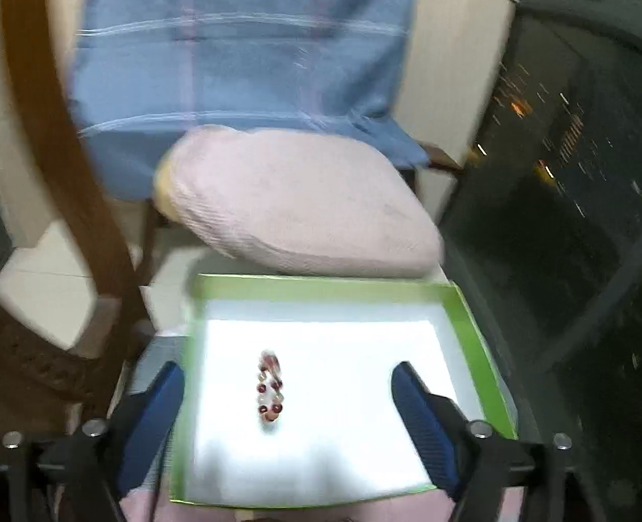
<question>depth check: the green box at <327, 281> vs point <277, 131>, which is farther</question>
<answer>point <277, 131></answer>
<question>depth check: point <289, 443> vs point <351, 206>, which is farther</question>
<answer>point <351, 206></answer>
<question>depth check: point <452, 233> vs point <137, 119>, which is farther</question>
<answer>point <452, 233></answer>
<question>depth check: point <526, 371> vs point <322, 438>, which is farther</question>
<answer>point <526, 371></answer>
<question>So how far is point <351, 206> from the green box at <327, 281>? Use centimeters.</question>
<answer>13.7</answer>
